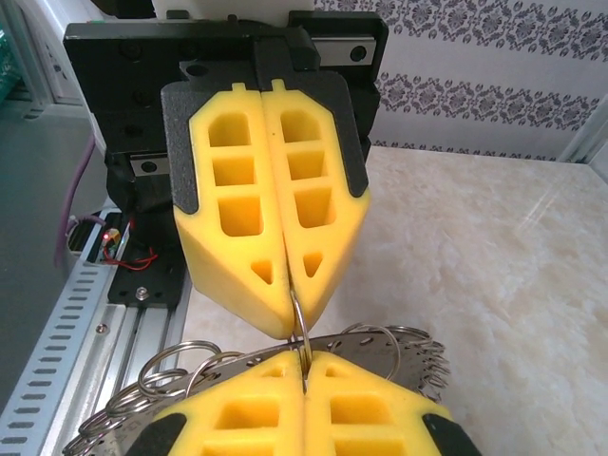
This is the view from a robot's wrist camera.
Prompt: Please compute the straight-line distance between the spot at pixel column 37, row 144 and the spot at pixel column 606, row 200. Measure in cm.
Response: 92.6 cm.

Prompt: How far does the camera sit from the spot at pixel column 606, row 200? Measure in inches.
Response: 25.3 in.

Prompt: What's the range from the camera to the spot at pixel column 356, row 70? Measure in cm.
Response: 14.4 cm.

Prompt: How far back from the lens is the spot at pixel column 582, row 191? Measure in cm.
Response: 65.5 cm.

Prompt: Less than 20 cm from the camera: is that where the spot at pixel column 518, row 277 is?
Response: Nope.

